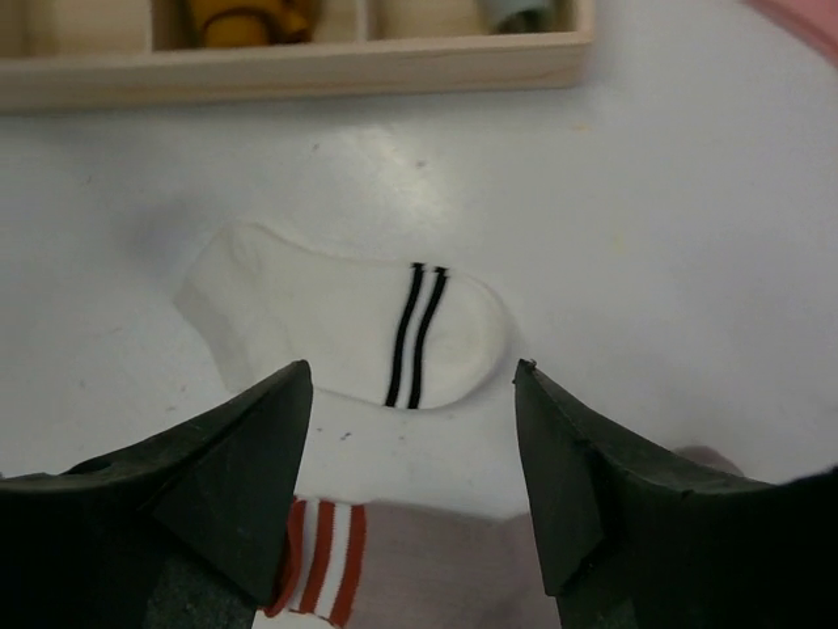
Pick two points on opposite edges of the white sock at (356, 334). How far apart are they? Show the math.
Real span: about 19.3 cm
Opposite edges: (179, 293), (494, 367)
Span in the image = sqrt((494 - 179)^2 + (367 - 293)^2) = 324 px
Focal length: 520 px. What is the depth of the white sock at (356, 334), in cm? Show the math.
Distance = focal length * real span / span in the image = 520 * 19.3 / 324 = 31.0 cm
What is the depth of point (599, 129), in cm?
29.3
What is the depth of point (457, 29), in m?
0.293
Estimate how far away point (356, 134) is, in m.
0.302
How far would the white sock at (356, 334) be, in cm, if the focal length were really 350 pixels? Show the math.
Distance = focal length * real span / span in the image = 350 * 19.3 / 324 = 20.8 cm
